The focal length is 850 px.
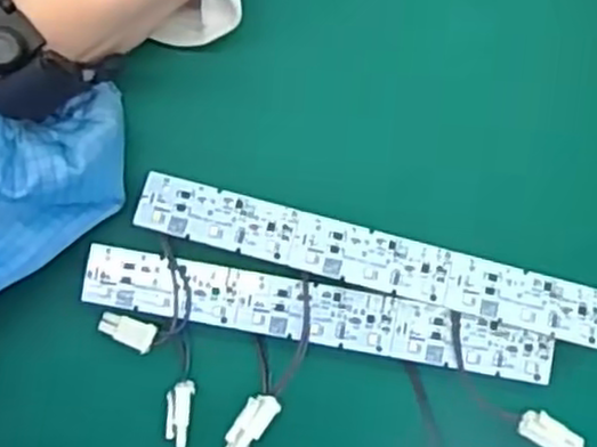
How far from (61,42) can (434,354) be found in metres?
0.188

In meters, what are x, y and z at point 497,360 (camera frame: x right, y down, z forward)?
(0.081, 0.056, 0.346)

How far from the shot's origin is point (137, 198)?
0.342 m

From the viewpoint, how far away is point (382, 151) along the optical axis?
1.147ft

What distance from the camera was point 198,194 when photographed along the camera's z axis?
34.7 cm

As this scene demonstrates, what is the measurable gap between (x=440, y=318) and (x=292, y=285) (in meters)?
0.062

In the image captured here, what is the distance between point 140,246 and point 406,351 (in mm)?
117

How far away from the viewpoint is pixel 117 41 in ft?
1.013

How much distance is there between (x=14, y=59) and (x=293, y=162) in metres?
0.120

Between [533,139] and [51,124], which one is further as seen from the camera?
[533,139]

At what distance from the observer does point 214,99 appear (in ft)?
1.124

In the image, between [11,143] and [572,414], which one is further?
[572,414]

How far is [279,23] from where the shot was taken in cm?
33.9

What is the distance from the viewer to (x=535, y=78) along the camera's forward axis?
349 millimetres

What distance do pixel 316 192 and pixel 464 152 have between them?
6.3 centimetres

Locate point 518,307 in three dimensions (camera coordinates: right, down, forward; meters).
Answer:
(0.088, 0.034, 0.341)

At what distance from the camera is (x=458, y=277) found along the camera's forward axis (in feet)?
1.126

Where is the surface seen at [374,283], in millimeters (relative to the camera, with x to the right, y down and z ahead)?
(31, 24, 340)

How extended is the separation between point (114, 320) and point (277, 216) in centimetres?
8.2

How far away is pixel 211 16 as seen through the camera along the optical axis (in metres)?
0.321

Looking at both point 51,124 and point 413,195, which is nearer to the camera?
point 51,124
